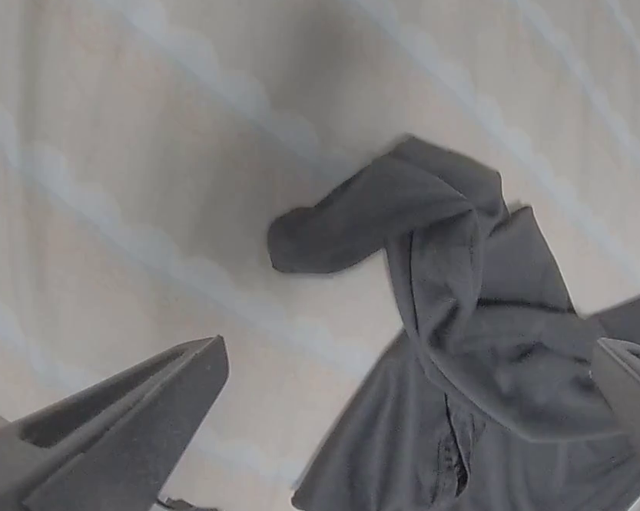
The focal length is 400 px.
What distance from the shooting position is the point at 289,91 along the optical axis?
0.560 ft

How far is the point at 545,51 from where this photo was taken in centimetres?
20.0

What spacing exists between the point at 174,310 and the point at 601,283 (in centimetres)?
29.6

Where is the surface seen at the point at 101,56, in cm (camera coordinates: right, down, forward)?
(-9.5, -7.7, 14.6)

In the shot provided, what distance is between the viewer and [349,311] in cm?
21.0

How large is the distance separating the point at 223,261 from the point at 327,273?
4.8 cm

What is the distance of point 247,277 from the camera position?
0.625 ft

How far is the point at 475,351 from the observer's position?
0.223m

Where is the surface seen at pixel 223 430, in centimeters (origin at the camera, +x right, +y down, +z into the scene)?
(-5.2, 9.2, 20.9)

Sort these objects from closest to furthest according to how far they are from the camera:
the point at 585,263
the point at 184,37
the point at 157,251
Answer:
the point at 184,37
the point at 157,251
the point at 585,263

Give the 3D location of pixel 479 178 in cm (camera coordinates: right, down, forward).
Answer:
(8.8, -4.1, 20.6)

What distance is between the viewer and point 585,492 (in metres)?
0.334

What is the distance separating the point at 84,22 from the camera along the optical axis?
0.140 metres

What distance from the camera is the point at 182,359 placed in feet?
0.303

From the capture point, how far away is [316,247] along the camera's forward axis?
0.589 feet

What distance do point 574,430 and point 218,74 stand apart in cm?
36.6

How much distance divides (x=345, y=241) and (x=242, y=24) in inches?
4.17

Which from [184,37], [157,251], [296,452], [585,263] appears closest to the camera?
[184,37]

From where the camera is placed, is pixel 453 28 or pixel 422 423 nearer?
pixel 453 28

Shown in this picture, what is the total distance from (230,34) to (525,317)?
0.714 feet

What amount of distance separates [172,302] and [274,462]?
0.108 m

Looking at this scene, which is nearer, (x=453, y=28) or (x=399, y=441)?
(x=453, y=28)

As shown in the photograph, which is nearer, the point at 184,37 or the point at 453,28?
the point at 184,37
